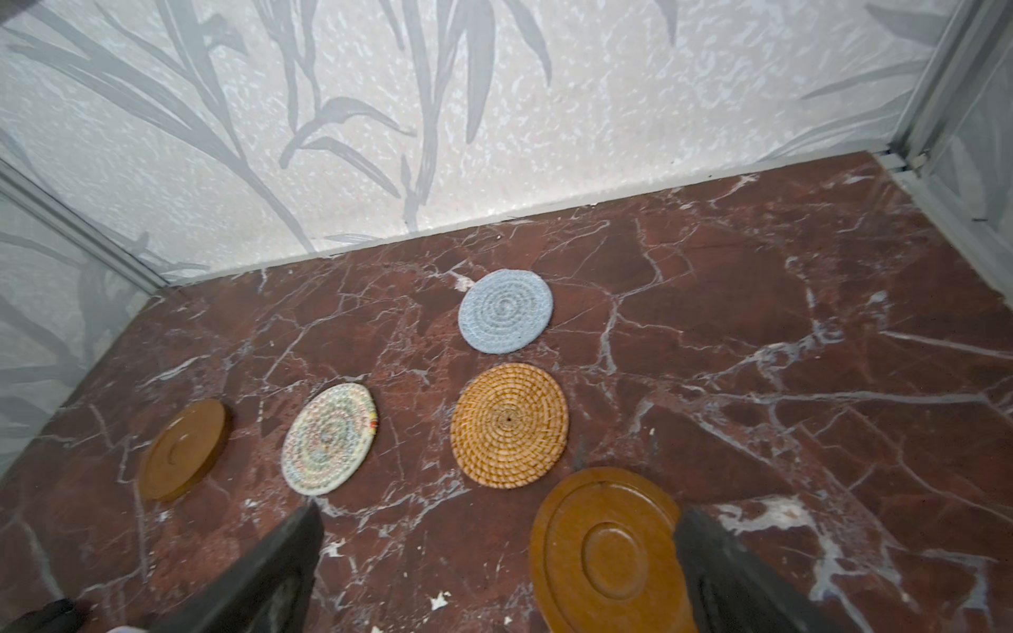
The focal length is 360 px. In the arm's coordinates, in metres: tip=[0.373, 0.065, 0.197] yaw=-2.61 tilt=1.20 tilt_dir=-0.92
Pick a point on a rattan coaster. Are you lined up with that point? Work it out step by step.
Rattan coaster: pixel (512, 416)
Spot straight below the gripper: (576, 594)
Error right in the image ≈ -0.037 m
Error up in the image ≈ 0.120 m
Image right, in the arm's axes = (cos(yaw), sin(yaw)) = (cos(-2.61), sin(-2.61)) = (-0.862, -0.507)
Image up, in the arm's axes = (-sin(yaw), cos(yaw)) = (0.507, -0.862)
Move = error right × image right + error up × image up = -0.037 × (-0.862, -0.507) + 0.120 × (0.507, -0.862) = (0.093, -0.085) m
Goal = tip + move = (0.373, 0.065) + (0.093, -0.085) = (0.466, -0.020) m
Length of the move = √(0.093² + (-0.085)²) = 0.126 m
Lined up (within 0.02 m)? 0.126 ≥ 0.02, so no
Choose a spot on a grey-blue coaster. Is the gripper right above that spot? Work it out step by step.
Grey-blue coaster: pixel (504, 313)
Spot straight below the gripper: (576, 594)
Error right in the image ≈ -0.039 m
Error up in the image ≈ 0.232 m
Image right, in the arm's axes = (cos(yaw), sin(yaw)) = (cos(-2.61), sin(-2.61)) = (-0.862, -0.507)
Image up, in the arm's axes = (-sin(yaw), cos(yaw)) = (0.507, -0.862)
Move = error right × image right + error up × image up = -0.039 × (-0.862, -0.507) + 0.232 × (0.507, -0.862) = (0.151, -0.180) m
Goal = tip + move = (0.373, 0.065) + (0.151, -0.180) = (0.524, -0.115) m
Length of the move = √(0.151² + (-0.180)²) = 0.235 m
Lined up (within 0.02 m)? 0.235 ≥ 0.02, so no
